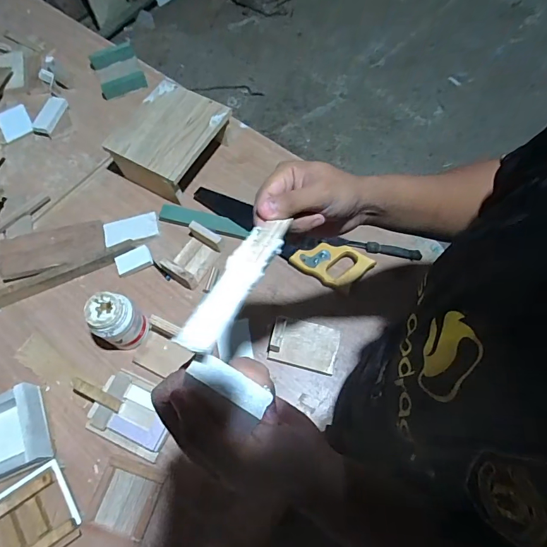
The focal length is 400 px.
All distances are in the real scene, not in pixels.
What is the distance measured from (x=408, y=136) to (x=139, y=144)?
4.715 feet

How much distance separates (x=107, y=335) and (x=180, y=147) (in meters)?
0.414

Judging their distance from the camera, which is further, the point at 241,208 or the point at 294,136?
the point at 294,136

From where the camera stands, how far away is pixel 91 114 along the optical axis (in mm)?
1002

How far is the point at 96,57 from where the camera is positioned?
1063 mm

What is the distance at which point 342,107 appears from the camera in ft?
6.496

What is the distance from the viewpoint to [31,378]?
748 millimetres

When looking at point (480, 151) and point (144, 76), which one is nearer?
point (144, 76)

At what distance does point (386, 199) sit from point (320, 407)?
438 mm

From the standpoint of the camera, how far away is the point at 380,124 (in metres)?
1.907

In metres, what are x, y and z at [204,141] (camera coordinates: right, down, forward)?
(-0.145, -0.276, 0.834)

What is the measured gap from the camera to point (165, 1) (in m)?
2.271

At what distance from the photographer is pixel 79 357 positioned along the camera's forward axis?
0.771 metres

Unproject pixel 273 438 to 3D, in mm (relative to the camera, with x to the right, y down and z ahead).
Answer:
(0, 105, 252)

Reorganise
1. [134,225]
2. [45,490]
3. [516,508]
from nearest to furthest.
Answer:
[516,508] → [45,490] → [134,225]

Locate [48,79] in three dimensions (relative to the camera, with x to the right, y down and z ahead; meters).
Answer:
(-0.589, -0.506, 1.038)

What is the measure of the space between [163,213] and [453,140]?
161.4 centimetres

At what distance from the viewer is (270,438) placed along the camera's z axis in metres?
0.249

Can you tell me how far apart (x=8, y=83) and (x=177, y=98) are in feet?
1.651

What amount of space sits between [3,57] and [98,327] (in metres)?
0.862

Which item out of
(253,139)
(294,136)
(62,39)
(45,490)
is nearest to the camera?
(45,490)

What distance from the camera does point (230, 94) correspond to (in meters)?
2.050

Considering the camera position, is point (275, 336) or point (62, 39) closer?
point (275, 336)
